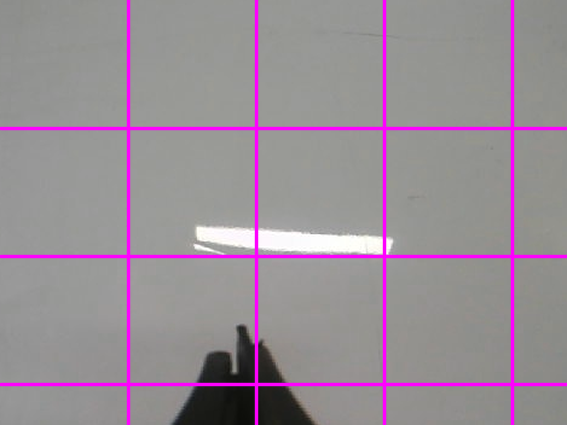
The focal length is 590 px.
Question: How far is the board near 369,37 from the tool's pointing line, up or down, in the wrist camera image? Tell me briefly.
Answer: Jog 0.056 m up.

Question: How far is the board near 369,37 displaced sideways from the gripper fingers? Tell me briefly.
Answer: Close to 0.081 m to the right.

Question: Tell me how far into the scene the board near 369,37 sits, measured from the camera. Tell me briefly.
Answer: Close to 0.352 m.

